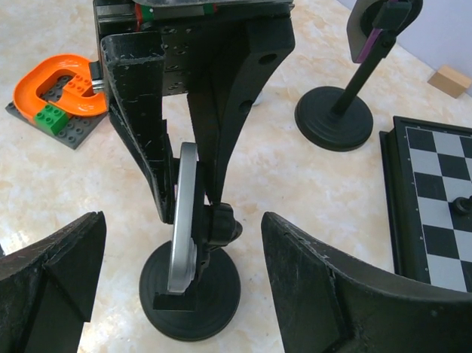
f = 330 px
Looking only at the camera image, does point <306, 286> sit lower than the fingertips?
yes
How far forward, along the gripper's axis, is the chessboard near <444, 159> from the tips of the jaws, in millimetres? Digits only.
203
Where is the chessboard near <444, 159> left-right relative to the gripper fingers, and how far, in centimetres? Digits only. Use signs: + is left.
-33.4
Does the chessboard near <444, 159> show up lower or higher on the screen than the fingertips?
higher
